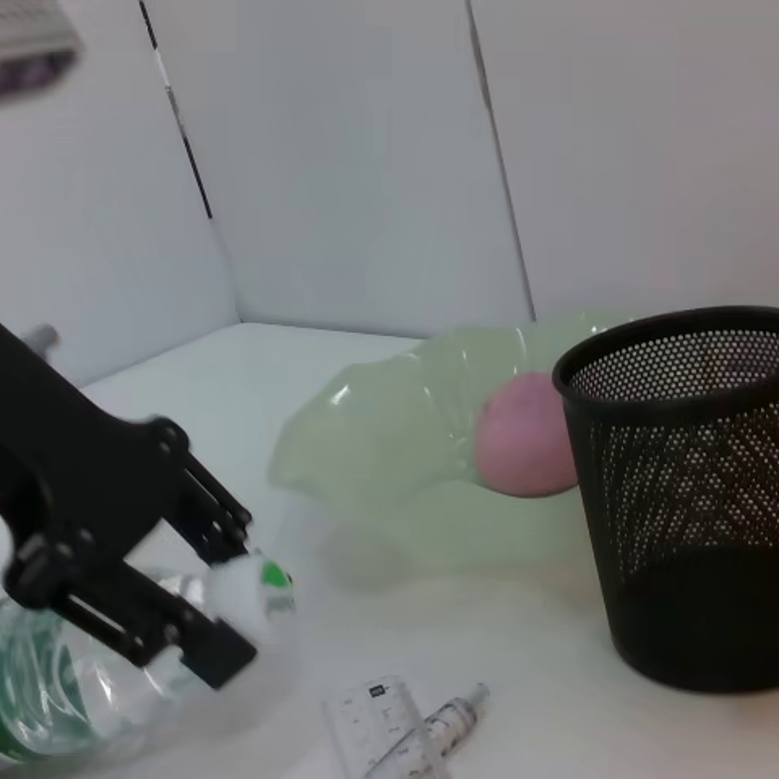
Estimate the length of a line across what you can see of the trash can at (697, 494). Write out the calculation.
Physical size: about 12.7 cm
Edges: (685, 311), (710, 690)
Size in pixels = sqrt((710 - 685)^2 + (690 - 311)^2) = 380 px
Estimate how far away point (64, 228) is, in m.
0.868
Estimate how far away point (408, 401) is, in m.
0.530
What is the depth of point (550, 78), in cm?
57.4
